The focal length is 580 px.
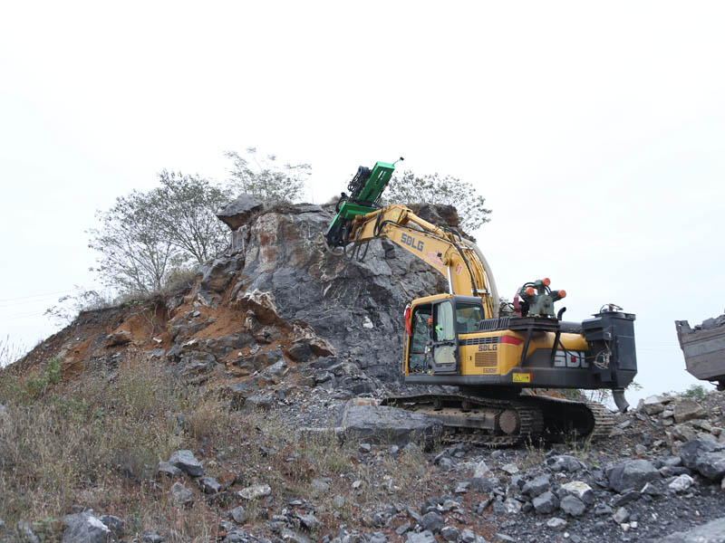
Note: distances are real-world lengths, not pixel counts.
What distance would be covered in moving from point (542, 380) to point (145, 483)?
18.4 ft

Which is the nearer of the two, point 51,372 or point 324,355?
point 51,372

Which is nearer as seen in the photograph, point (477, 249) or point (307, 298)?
point (477, 249)

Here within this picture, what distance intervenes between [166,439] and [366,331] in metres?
8.32

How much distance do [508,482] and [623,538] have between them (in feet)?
4.86

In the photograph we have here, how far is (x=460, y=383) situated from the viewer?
372 inches

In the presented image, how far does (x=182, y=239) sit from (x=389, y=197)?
28.2 ft

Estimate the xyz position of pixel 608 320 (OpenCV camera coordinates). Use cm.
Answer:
(368, 74, 866)

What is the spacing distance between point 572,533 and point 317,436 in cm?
402

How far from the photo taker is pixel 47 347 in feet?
59.0

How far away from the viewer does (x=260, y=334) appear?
14.4 m

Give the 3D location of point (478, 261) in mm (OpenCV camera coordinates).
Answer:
(2047, -169, 10258)

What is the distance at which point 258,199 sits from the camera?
1794cm

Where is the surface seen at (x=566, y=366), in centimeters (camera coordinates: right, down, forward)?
(309, 145, 877)

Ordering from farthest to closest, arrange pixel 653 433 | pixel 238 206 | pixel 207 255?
pixel 207 255
pixel 238 206
pixel 653 433

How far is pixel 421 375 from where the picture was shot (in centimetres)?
1030

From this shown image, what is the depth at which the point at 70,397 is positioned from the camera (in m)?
7.21

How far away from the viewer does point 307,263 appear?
50.6ft

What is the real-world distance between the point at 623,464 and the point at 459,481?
1851 mm

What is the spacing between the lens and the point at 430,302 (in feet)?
34.3

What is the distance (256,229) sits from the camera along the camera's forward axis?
647 inches

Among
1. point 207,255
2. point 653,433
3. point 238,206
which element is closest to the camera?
point 653,433

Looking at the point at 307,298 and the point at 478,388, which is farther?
the point at 307,298
